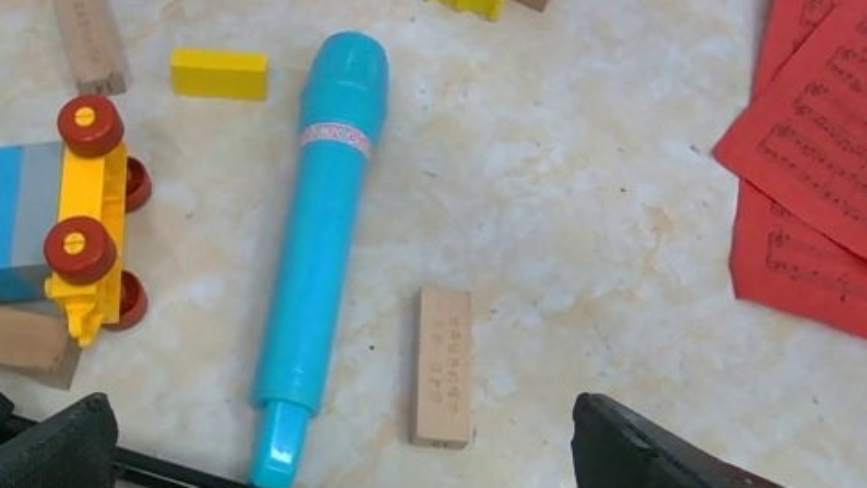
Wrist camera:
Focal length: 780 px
the wooden block at x=443, y=364 major axis length ... 0.077 metres
depth to the wooden block at x=443, y=364 ... 0.360 metres
the blue microphone at x=316, y=241 / the colourful toy vehicle at x=18, y=232 distance ... 0.130 metres
true width of the wooden block at x=443, y=364 ... 0.027 metres
